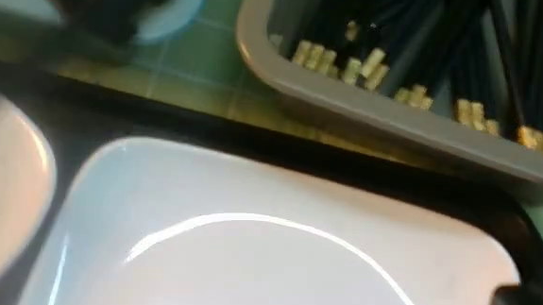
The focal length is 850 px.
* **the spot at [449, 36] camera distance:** 0.506 metres
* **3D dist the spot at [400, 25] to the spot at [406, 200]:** 0.106 metres
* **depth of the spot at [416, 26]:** 0.507 metres
